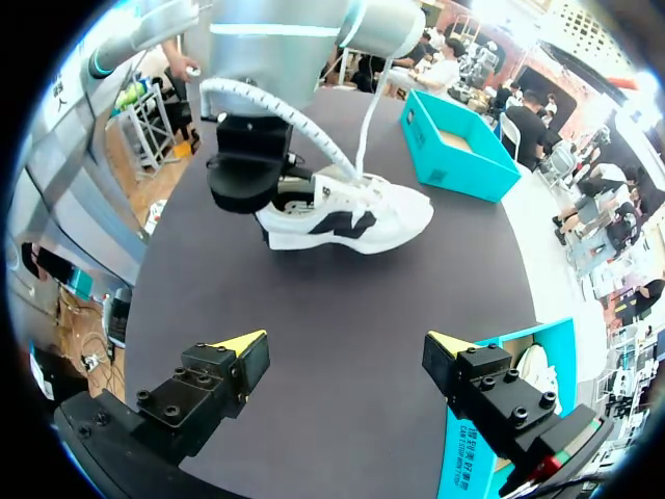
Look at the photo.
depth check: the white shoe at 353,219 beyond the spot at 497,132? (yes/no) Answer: No.
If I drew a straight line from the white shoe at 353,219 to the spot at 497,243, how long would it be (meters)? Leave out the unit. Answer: 0.441
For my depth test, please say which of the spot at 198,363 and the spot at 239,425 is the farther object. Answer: spot at 239,425
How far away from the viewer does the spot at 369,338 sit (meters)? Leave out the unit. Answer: 0.348
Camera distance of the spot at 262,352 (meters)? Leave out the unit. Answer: 0.100
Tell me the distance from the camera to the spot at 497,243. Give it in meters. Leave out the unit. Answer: 0.496
